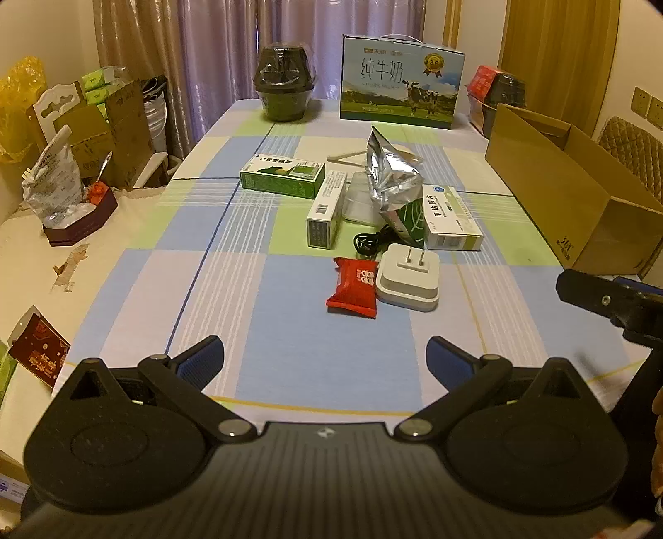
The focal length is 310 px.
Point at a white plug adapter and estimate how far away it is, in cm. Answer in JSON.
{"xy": [408, 280], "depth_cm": 27.9}
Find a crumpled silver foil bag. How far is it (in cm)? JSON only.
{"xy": [388, 174], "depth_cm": 35.1}
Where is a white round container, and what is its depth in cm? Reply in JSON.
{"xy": [356, 201], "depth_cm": 38.7}
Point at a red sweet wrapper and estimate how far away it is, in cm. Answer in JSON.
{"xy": [354, 286], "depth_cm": 28.4}
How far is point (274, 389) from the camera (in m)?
0.23
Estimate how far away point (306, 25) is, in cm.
119.9
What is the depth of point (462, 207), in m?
0.38
